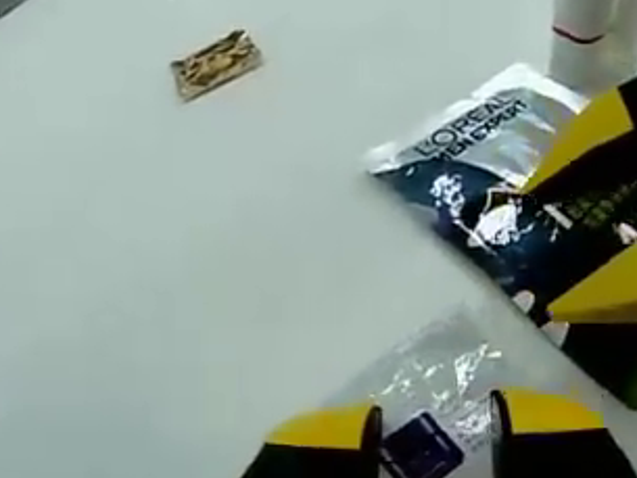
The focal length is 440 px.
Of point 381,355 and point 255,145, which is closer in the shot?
point 381,355

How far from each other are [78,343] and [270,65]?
0.206 meters

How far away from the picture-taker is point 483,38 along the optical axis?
0.250 m

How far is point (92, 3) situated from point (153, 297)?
527mm

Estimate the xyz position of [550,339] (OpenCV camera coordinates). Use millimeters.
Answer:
(80, 38, 138)

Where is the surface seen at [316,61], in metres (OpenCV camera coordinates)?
(-0.004, -0.113, 0.269)

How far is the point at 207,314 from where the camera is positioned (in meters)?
0.180

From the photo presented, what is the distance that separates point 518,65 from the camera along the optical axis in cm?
22.5

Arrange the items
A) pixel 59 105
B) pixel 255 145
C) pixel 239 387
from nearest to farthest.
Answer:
pixel 239 387, pixel 255 145, pixel 59 105

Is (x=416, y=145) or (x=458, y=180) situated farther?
(x=416, y=145)

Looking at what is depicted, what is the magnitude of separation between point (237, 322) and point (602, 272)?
13.3 cm

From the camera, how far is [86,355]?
0.180 meters

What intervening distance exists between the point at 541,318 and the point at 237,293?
0.120m

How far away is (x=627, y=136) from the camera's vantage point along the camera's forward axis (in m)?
0.105

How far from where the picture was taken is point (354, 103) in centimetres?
23.6

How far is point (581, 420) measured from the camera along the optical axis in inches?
3.04

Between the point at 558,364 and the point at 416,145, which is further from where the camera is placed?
the point at 416,145

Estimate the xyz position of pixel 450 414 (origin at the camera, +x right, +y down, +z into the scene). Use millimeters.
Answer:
(41, 60, 135)

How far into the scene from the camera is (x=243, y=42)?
11.99 inches

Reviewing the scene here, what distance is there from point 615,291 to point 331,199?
13.1 centimetres

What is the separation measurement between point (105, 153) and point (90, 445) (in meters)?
0.182

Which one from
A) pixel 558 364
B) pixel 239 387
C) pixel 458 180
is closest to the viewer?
pixel 558 364

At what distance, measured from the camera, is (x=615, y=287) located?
0.094 m
